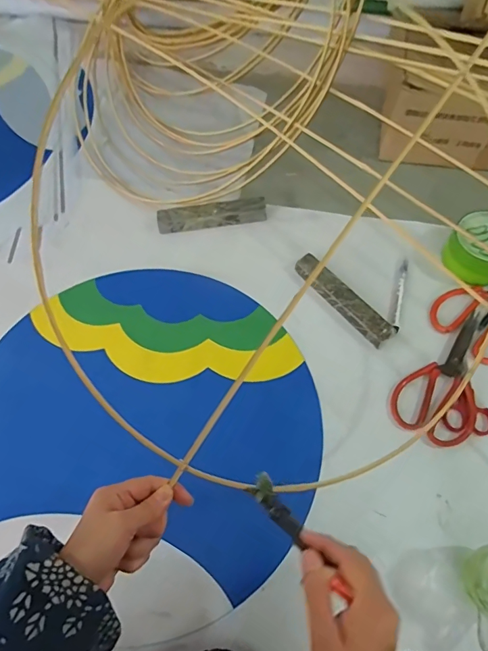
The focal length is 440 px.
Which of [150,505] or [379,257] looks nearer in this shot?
[150,505]

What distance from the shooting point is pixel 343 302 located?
660mm

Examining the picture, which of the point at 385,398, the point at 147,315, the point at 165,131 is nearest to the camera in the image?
the point at 385,398

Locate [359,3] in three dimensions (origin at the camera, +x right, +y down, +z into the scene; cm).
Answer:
(15.9, -44.2, 63.9)

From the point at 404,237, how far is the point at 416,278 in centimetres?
7.4

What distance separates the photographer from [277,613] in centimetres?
48.8

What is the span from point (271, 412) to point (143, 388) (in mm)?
192

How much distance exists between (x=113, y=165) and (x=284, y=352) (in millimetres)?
481

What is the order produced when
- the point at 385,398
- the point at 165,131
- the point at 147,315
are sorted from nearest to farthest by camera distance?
the point at 385,398 < the point at 147,315 < the point at 165,131

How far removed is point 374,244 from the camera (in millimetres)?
710

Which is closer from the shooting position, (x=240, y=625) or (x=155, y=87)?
(x=240, y=625)

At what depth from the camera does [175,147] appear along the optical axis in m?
0.84

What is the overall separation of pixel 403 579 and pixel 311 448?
184 mm

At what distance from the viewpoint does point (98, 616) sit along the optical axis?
325 mm

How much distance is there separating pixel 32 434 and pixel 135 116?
61.1cm

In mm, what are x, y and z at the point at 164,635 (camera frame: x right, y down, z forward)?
(-90, 351, 481)

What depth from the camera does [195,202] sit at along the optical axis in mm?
727

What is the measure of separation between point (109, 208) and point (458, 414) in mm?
639

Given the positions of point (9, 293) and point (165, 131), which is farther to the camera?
point (165, 131)

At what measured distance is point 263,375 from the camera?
2.047 feet

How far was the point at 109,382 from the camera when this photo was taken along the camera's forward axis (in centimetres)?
64.5

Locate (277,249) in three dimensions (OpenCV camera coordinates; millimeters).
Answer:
(54, -122, 727)

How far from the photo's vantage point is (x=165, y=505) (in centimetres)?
39.2
